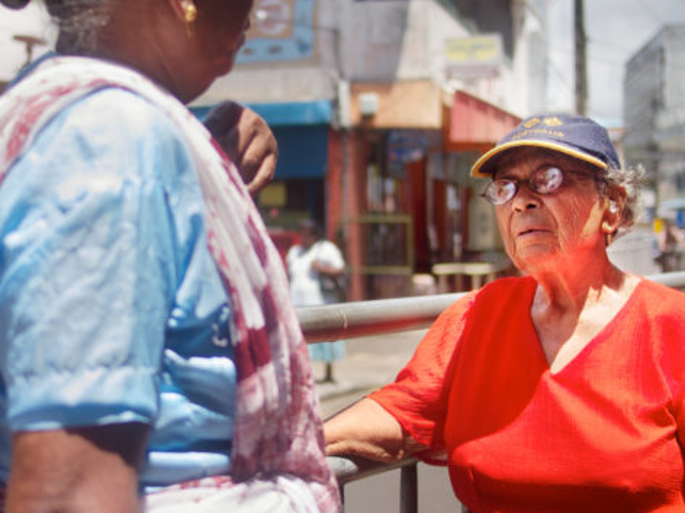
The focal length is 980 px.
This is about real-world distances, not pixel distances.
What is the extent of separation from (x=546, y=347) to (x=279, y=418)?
3.33 ft

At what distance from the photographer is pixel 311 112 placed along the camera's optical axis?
15.8 meters

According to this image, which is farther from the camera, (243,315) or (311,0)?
(311,0)

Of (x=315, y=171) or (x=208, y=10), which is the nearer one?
(x=208, y=10)

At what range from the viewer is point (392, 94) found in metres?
16.3

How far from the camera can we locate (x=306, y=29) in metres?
16.5

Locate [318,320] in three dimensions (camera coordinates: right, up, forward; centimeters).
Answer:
(-5, -13, 190)

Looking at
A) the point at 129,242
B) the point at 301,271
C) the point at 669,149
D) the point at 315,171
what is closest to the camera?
the point at 129,242

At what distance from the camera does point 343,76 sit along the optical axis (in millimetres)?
16514

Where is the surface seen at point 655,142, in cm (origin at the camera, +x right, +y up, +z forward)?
(2261, 826, 7309)

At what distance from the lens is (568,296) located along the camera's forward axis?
2075mm

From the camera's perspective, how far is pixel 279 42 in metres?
16.6

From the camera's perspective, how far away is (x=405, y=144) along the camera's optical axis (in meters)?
18.0

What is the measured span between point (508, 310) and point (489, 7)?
22818mm

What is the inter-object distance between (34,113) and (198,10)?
0.92 feet

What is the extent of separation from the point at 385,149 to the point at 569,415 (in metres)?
16.2

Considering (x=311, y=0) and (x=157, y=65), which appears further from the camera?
(x=311, y=0)

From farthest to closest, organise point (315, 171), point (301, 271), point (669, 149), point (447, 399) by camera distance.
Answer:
1. point (669, 149)
2. point (315, 171)
3. point (301, 271)
4. point (447, 399)

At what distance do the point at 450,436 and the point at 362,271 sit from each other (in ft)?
46.6

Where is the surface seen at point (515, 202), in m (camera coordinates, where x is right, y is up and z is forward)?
(0.36, 0.11, 2.07)

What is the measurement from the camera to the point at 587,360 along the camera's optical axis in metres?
1.93

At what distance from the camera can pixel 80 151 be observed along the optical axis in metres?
0.97

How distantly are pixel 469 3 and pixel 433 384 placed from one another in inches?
842
